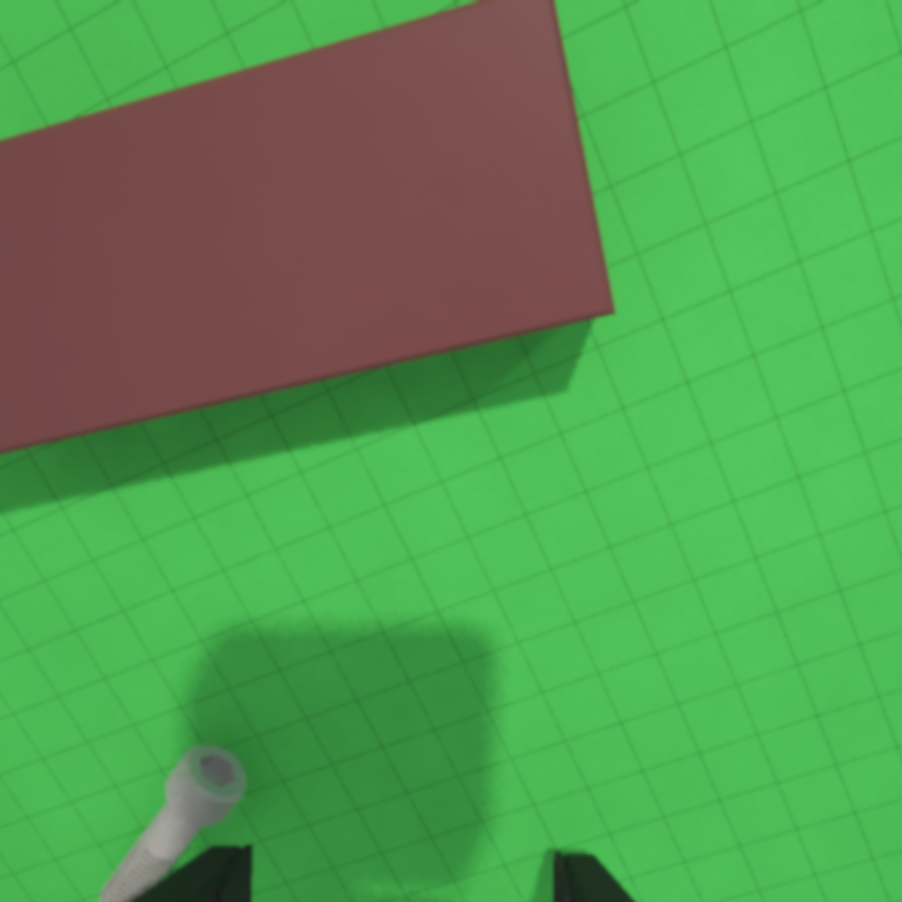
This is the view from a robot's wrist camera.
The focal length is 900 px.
the bolt L-R distance from jaws ... left: 3.6 cm
the block distance from fingertips ... 11.0 cm
fingertips to the spot at [433, 869] ... 1.3 cm
the bolt camera distance ... 15.1 cm
the bolt vert. offset from the gripper's centerline, wrist cam ... up: 1.3 cm
